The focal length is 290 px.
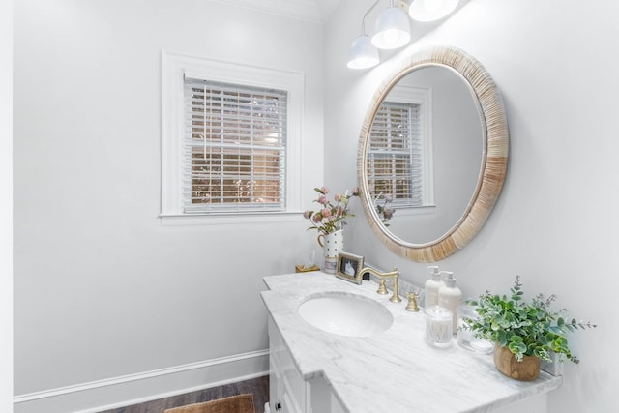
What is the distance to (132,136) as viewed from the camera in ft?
6.00

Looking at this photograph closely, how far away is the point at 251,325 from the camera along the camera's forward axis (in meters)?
2.13

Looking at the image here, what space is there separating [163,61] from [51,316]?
1692mm

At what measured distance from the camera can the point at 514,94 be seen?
0.92 metres

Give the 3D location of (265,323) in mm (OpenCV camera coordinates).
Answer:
(-329, 874, 2178)

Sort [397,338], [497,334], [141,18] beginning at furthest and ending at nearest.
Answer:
[141,18] → [397,338] → [497,334]

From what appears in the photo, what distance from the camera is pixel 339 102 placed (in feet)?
6.62

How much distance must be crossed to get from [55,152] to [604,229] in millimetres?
2426

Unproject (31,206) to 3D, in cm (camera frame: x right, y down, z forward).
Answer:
(-158, 0, 165)

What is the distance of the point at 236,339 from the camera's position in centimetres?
210

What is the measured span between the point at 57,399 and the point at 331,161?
2262 millimetres

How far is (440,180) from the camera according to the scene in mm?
1198

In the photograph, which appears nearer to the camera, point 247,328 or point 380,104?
point 380,104

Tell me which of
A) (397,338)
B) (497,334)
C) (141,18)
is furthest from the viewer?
(141,18)

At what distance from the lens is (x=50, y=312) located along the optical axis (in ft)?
5.63

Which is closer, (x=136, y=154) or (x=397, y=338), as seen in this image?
(x=397, y=338)

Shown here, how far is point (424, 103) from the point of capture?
127 centimetres

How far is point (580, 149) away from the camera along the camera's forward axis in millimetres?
760

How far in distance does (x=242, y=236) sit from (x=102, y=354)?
111 centimetres

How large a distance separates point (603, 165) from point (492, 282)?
0.47 m

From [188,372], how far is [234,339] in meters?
0.36

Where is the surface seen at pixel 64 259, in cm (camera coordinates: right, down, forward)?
(-145, 31, 172)
